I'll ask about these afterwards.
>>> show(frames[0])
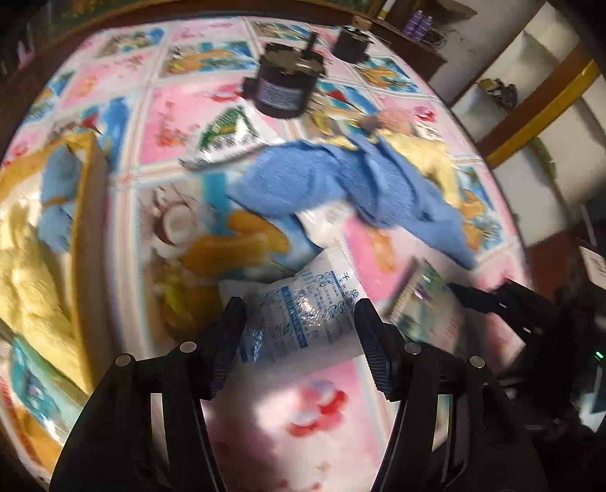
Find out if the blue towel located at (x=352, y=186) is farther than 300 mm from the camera No.
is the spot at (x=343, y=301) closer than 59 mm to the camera No.
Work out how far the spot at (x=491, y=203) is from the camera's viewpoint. 267 mm.
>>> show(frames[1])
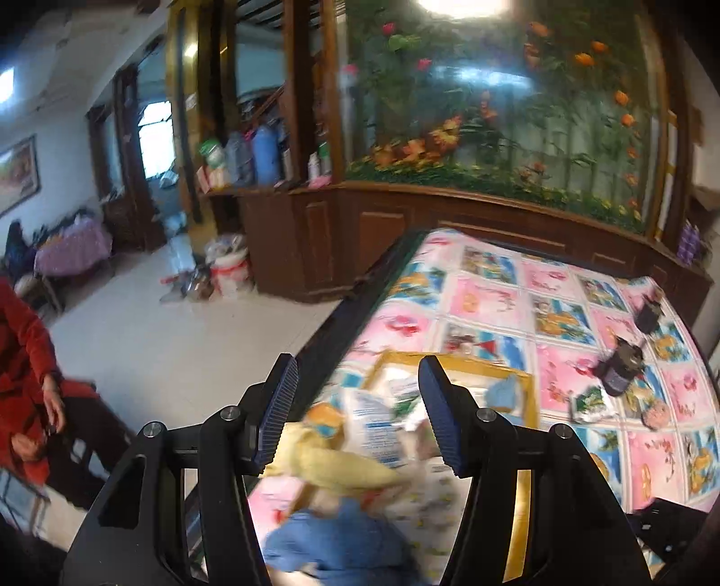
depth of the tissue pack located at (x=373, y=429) 228 mm.
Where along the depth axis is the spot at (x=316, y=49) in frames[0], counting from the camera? 301 mm.
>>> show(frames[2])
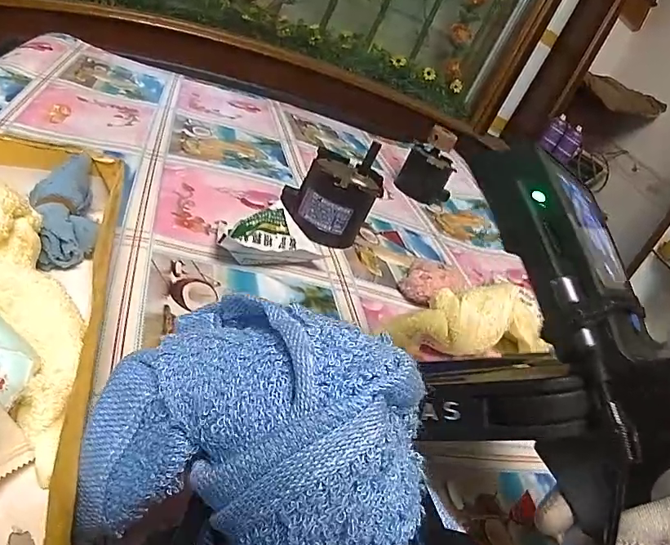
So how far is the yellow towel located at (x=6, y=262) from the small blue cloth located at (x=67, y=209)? 70 mm.
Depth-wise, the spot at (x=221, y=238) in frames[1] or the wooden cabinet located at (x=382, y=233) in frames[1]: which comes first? The wooden cabinet located at (x=382, y=233) in frames[1].
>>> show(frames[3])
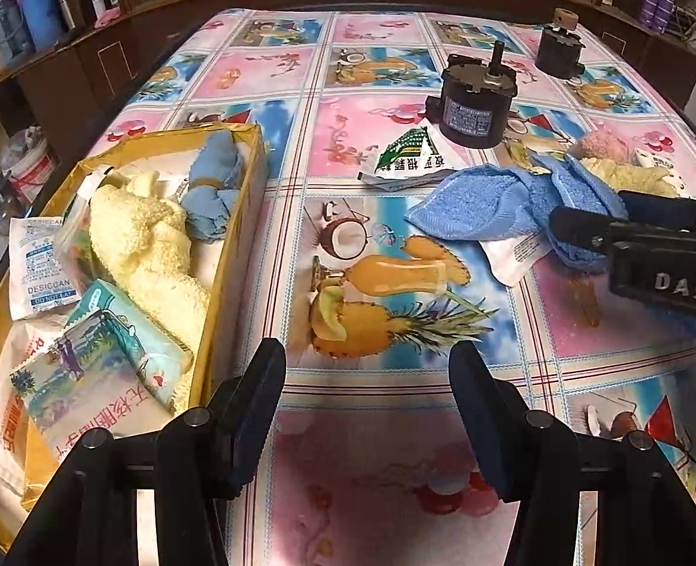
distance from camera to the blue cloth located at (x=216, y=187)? 224 mm.
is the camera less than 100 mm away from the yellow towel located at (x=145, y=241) No.
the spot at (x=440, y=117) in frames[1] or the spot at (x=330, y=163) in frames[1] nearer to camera The spot at (x=440, y=117) in frames[1].
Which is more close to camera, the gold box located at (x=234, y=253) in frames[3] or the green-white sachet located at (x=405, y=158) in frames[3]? The gold box.
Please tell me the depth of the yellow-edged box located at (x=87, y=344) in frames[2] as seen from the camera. 163 mm.
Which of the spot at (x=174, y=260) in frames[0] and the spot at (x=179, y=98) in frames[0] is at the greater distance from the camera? The spot at (x=179, y=98) in frames[0].
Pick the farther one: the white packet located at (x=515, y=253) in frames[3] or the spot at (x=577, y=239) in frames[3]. The white packet located at (x=515, y=253) in frames[3].
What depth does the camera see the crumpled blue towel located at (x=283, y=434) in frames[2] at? 88 mm.
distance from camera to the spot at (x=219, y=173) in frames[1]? 1527 mm.
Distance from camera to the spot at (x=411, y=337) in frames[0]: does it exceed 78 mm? Yes.
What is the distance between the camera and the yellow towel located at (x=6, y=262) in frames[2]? 193 mm.
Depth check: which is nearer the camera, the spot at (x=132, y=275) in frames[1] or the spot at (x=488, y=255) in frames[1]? The spot at (x=488, y=255) in frames[1].
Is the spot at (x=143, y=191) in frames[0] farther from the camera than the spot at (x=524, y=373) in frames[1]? No.
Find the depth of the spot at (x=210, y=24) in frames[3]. 462 mm.
